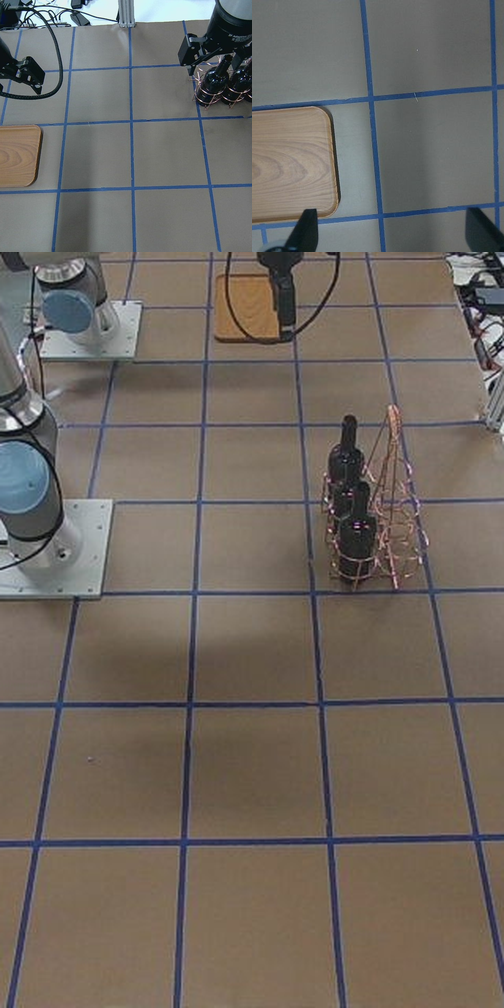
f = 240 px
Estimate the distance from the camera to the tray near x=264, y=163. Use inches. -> 18.8
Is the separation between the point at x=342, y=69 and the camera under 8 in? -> no
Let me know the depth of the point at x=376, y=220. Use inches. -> 19.8
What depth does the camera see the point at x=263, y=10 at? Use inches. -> 17.6
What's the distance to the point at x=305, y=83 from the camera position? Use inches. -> 18.3
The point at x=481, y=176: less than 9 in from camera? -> no
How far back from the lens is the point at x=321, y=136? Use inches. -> 18.7
